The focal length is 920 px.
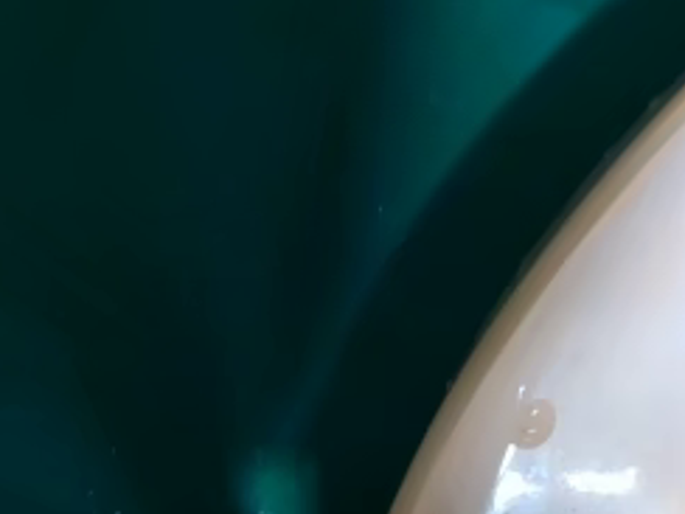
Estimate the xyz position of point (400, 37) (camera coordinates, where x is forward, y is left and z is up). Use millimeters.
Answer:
(77, -5, 18)

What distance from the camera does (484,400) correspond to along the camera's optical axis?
0.090 m

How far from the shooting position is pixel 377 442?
90 mm

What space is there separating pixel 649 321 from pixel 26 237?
6.0 centimetres

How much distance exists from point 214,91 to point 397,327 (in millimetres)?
28

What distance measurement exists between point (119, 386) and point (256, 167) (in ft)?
0.081

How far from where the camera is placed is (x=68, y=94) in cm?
7.7

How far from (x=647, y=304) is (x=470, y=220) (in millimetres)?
21

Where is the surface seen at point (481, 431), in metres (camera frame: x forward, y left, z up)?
(0.091, -0.014, -0.018)

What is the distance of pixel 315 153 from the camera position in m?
0.079

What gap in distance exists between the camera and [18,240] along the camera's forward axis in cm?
8.0

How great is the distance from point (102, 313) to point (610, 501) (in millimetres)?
56

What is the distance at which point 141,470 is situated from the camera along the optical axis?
8.8 cm

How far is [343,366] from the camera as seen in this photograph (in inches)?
3.45

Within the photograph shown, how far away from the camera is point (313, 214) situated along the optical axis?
0.081 m

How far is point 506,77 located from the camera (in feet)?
0.262

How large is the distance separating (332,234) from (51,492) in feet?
0.124

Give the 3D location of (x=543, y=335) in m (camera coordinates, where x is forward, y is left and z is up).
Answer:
(0.089, -0.020, -0.008)
